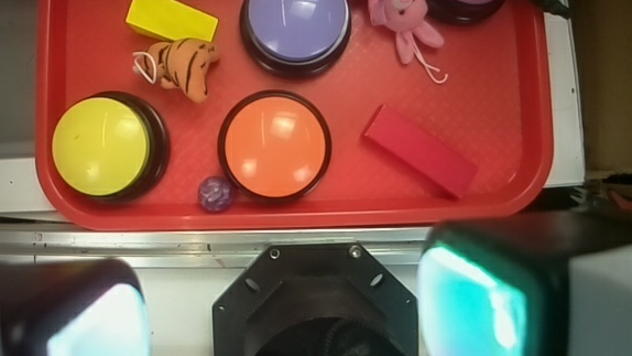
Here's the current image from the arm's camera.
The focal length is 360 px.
Width of the orange button please. Use centimeters. No need to be exact.
About 8cm.
Depth of the red tray from the viewer in centimeters? No need to be exact.
About 30cm.
Give me the depth of the small orange plush tiger. Use centimeters. No need to be exact.
About 25cm.
